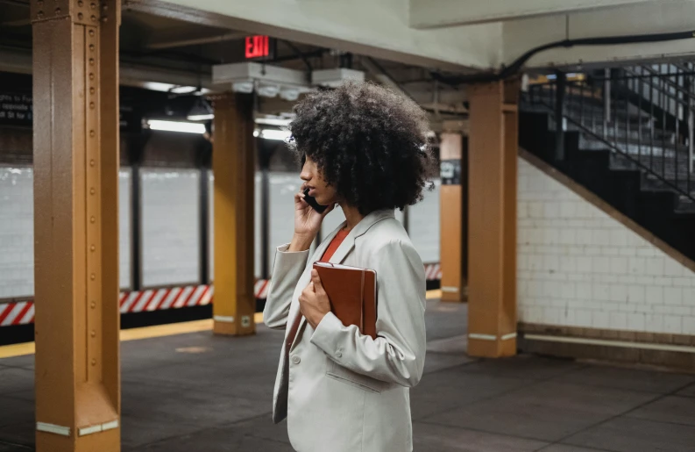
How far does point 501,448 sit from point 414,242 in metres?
12.4

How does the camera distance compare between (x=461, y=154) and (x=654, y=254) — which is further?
(x=461, y=154)

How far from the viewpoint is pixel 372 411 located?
2416 millimetres

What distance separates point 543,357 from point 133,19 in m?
6.44

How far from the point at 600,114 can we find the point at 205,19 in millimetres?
8468

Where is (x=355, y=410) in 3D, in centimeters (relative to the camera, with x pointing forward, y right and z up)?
(241, 2, -53)

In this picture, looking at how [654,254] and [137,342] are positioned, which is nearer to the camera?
[654,254]

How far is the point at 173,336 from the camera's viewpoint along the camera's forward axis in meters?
12.3

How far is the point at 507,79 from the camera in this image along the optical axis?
10164mm

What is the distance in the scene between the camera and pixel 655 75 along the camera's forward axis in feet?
32.2

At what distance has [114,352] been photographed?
5.89 meters

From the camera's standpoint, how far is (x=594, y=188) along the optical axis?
1030 cm

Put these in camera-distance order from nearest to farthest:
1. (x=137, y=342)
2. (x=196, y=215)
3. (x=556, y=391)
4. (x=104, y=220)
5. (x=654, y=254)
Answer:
(x=104, y=220) < (x=556, y=391) < (x=654, y=254) < (x=137, y=342) < (x=196, y=215)

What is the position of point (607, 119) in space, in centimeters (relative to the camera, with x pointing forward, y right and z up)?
(1148, 356, 145)

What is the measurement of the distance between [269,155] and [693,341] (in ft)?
27.6

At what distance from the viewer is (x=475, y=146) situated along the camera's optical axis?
10.3m

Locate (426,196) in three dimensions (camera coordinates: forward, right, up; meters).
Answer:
(18.78, 1.77, 0.67)

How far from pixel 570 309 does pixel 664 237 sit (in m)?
1.43

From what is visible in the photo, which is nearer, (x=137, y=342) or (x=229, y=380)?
(x=229, y=380)

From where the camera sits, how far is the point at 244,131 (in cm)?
1226

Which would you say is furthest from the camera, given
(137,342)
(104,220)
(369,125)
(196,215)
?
(196,215)

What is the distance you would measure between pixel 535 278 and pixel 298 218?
8.30 metres

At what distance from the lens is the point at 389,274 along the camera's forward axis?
2.36m
